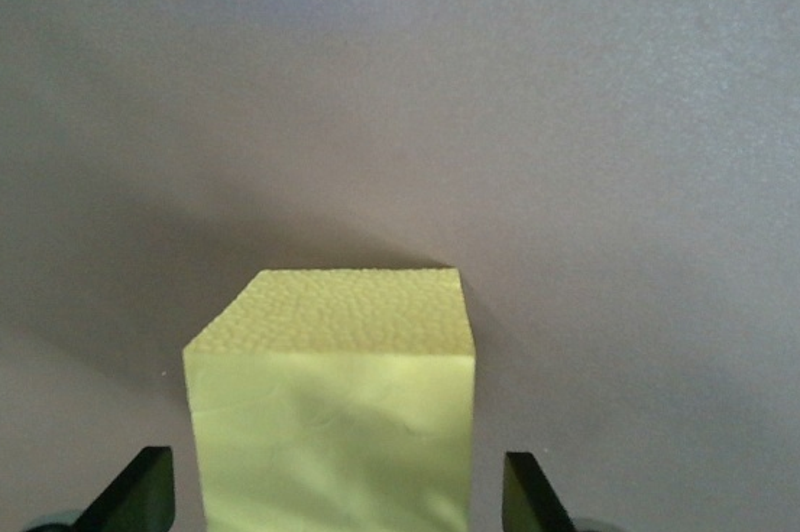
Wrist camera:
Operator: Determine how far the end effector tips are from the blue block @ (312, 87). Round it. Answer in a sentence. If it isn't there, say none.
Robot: none
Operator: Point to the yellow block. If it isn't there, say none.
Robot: (336, 435)
